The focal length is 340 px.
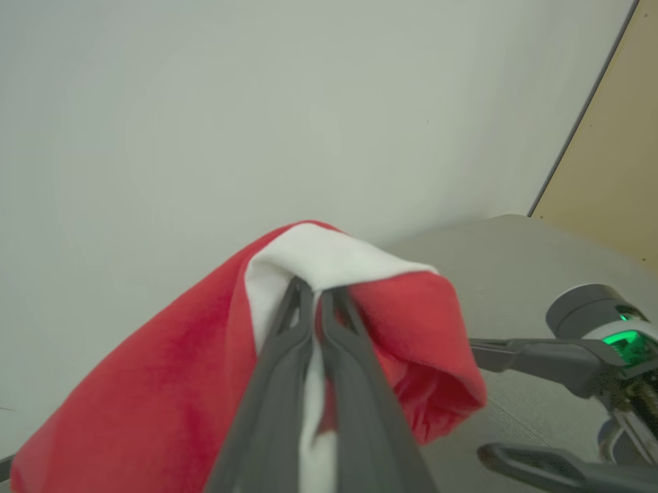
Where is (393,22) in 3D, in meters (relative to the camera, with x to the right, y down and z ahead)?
(0.111, -0.388, 0.562)

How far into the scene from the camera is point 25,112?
30.8cm

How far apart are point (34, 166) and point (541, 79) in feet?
4.462

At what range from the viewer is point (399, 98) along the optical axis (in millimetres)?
669

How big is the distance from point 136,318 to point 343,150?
0.460 m

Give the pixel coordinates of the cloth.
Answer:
(171, 369)

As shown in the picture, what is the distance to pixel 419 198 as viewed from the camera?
0.928 metres

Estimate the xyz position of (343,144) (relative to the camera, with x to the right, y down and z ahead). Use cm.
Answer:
(2.8, -19.6, 63.4)

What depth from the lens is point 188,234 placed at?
50.3 cm

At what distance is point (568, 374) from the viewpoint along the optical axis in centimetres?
15.6

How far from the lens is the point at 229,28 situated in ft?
1.303

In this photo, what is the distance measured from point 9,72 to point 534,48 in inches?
47.13

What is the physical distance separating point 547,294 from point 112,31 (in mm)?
768

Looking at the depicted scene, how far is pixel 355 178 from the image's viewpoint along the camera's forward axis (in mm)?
707

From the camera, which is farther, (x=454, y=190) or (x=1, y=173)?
(x=454, y=190)

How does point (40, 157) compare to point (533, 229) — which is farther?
point (533, 229)

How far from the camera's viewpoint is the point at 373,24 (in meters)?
0.538

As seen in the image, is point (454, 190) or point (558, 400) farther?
point (454, 190)
